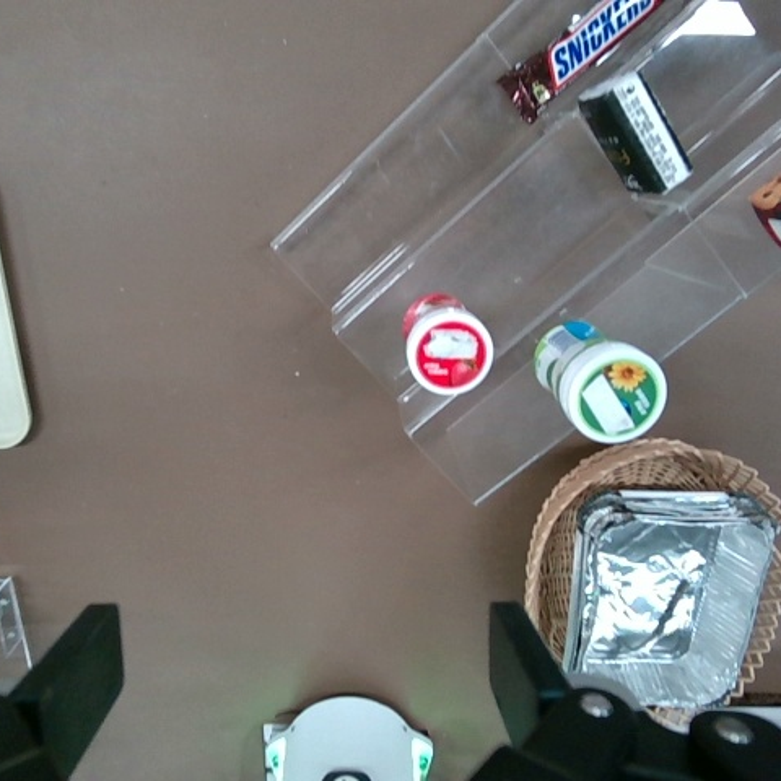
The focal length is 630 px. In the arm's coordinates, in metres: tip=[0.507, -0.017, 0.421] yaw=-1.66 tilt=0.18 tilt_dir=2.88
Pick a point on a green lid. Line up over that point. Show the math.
Green lid: pixel (610, 383)
Spot straight below the gripper: (349, 326)
Error right in the picture ≈ 0.147 m
Error up in the picture ≈ -0.004 m
Picture right, in the arm's axes = (cos(yaw), sin(yaw)) = (cos(-1.66), sin(-1.66)) = (-0.089, -0.996)
Picture up, in the arm's axes = (-sin(yaw), cos(yaw)) = (0.996, -0.089)
Move = error right * picture right + error up * picture up = 0.147 * (-0.089, -0.996) + (-0.004) * (0.996, -0.089) = (-0.017, -0.146) m
Goal = tip + move = (0.507, -0.017) + (-0.017, -0.146) = (0.490, -0.163) m
Distance to move = sqrt((-0.017)^2 + (-0.146)^2) = 0.147 m
Lined up to begin with (within 0.02 m)? 0.147 >= 0.02, so no
